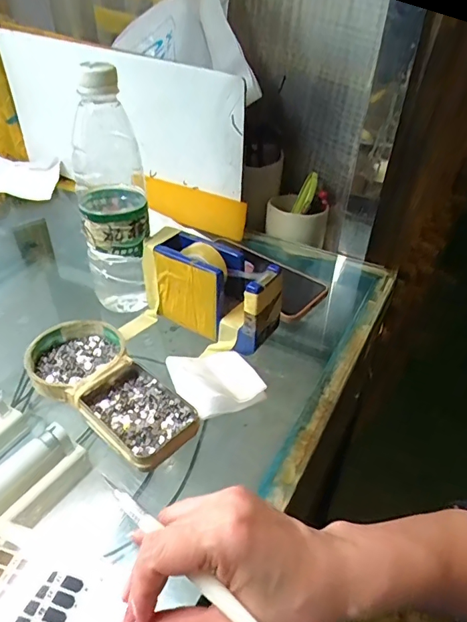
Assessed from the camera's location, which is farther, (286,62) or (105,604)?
(286,62)

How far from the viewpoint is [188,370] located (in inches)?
14.75

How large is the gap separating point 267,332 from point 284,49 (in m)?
0.417

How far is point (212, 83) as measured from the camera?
512 mm

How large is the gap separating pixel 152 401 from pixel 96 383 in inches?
1.92

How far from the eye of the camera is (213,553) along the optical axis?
21.7cm

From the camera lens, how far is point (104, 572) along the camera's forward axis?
0.271 meters

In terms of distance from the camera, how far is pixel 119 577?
0.883 feet

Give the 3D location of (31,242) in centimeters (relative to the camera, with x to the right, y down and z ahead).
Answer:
(-39.3, -13.3, 87.0)

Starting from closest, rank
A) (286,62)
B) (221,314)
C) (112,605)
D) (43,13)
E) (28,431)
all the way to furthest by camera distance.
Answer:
(112,605)
(221,314)
(28,431)
(286,62)
(43,13)

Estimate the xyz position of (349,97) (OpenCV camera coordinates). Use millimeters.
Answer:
(152, -279, 585)

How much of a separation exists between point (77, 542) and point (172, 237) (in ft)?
0.899

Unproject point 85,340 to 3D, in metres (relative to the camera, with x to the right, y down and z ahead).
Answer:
(-0.144, 0.028, 0.435)

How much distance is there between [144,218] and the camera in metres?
0.423

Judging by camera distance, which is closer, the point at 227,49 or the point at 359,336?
the point at 359,336

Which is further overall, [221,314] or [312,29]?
[312,29]

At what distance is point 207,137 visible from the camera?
564 millimetres

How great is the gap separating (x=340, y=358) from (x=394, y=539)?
0.624ft

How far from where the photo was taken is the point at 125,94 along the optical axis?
23.03 inches

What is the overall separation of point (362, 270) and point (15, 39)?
1.928 feet

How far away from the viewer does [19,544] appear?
0.283 meters

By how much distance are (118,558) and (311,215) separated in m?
0.462

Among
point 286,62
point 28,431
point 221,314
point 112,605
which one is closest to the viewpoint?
point 112,605
